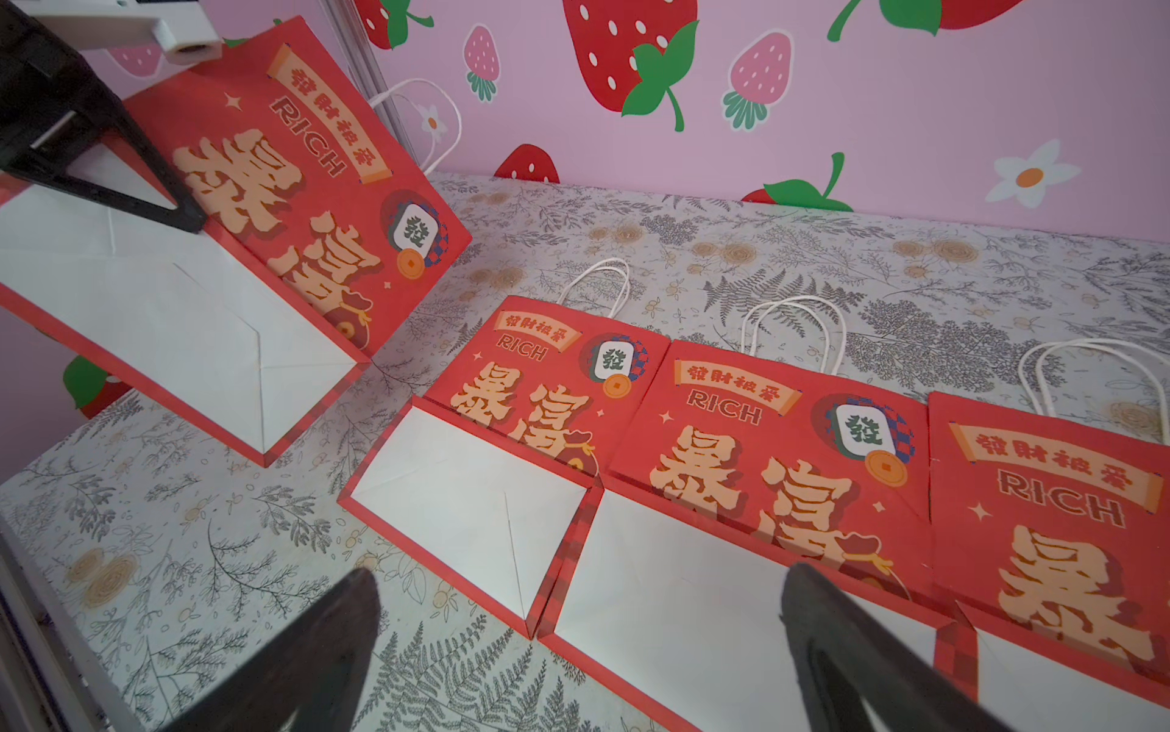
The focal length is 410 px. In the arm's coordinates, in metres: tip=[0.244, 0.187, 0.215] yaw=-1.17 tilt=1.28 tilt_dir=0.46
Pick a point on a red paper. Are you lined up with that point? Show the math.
Red paper: at (1050, 514)
Where the gripper would land if lowered straight down: (639, 727)
Offset right in the picture ≈ 0.272 m
Offset up in the picture ≈ 0.096 m
Picture right, in the arm's axes = (cos(yaw), sin(yaw)) = (cos(-1.17), sin(-1.17)) = (0.390, -0.921)
Picture up, in the arm's axes = (-sin(yaw), cos(yaw)) = (0.921, 0.390)
Move = offset right * picture right + offset up * picture up = 0.272 * (0.390, -0.921) + 0.096 * (0.921, 0.390) = (0.194, -0.213) m
Target = tip + move = (0.244, 0.187) + (0.194, -0.213) = (0.438, -0.026) m
Distance to move = sqrt(0.194^2 + (-0.213)^2) = 0.288 m
Lined up (within 0.02 m)? 0.288 >= 0.02, so no
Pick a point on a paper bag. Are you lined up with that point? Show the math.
Paper bag: at (790, 451)
Where the gripper would land if lowered straight down: (639, 727)
Offset right in the picture ≈ 0.130 m
Offset up in the picture ≈ 0.150 m
Picture right, in the arm's axes = (cos(yaw), sin(yaw)) = (cos(-1.17), sin(-1.17)) = (0.390, -0.921)
Picture up, in the arm's axes = (-sin(yaw), cos(yaw)) = (0.921, 0.390)
Move = offset right * picture right + offset up * picture up = 0.130 * (0.390, -0.921) + 0.150 * (0.921, 0.390) = (0.189, -0.061) m
Target = tip + move = (0.244, 0.187) + (0.189, -0.061) = (0.433, 0.126) m
Distance to move = sqrt(0.189^2 + (-0.061)^2) = 0.199 m
Lined up (within 0.02 m)? 0.199 >= 0.02, so no
